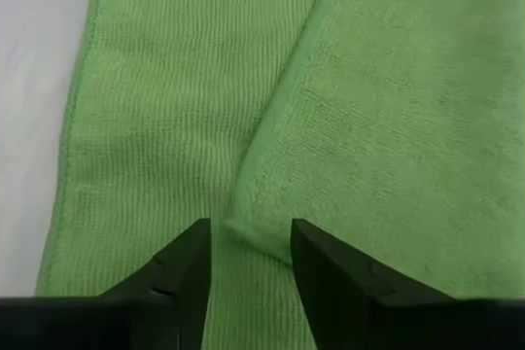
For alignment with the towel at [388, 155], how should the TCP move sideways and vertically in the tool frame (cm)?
right: 6.1, then up: 1.7
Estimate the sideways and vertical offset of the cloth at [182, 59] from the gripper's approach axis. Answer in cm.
left: 2.8, then up: 5.6
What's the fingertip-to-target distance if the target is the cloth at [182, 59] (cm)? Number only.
8.0
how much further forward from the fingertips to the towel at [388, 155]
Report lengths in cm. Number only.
3.3
